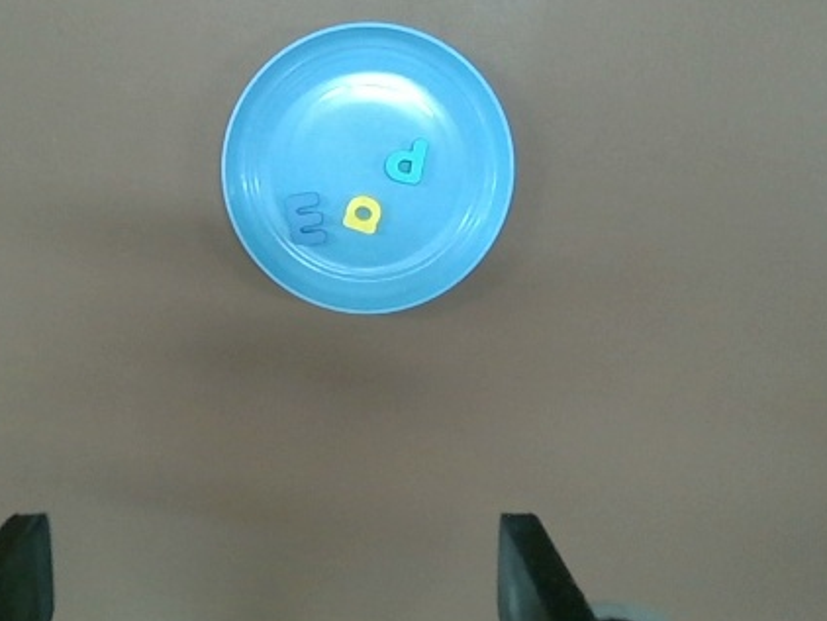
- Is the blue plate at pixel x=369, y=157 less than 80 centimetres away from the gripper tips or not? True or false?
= true
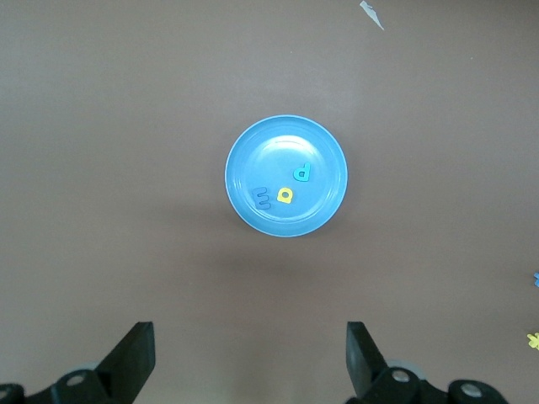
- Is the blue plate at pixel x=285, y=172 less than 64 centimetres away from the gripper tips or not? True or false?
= true
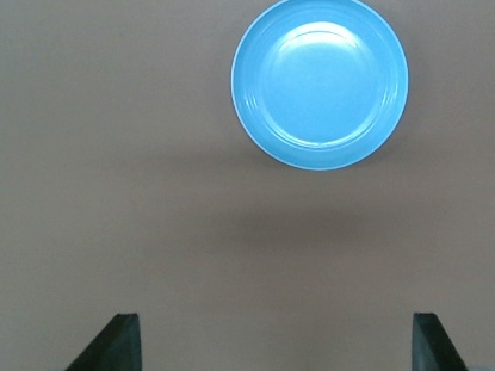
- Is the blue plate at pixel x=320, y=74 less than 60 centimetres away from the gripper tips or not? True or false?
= true
